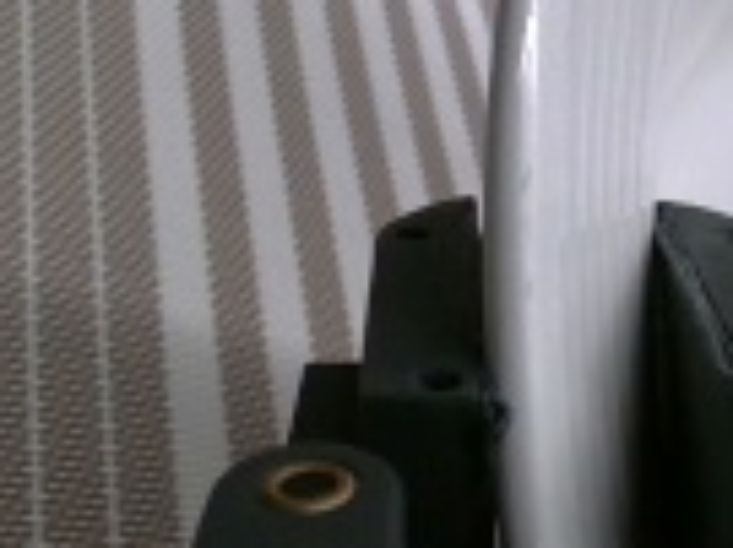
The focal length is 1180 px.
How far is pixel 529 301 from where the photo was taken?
81 mm

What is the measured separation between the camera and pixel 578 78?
0.091m

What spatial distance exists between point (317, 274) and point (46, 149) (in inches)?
2.41

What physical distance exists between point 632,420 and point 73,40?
0.570ft

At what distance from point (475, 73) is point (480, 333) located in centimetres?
26.1

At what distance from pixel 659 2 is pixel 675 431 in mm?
51

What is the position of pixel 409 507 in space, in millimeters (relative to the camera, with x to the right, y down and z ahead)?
(3, 15, 79)

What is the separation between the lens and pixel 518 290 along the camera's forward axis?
3.21 inches

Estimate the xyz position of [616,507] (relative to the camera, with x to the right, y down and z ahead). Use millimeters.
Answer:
(18, 17, 85)

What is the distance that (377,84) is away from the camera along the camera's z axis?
30.0 centimetres

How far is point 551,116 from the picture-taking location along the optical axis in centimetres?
8.6

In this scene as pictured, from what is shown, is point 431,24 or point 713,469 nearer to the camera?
point 713,469

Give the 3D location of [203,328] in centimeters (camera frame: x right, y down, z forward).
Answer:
(-2.9, 1.0, 22.0)

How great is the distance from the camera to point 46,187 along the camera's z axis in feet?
0.696

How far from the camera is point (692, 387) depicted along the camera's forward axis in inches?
3.36

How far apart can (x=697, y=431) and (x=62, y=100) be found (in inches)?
6.62

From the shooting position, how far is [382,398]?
78 millimetres

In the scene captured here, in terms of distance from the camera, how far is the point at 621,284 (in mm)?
93

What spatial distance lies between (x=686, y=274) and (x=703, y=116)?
8.5cm
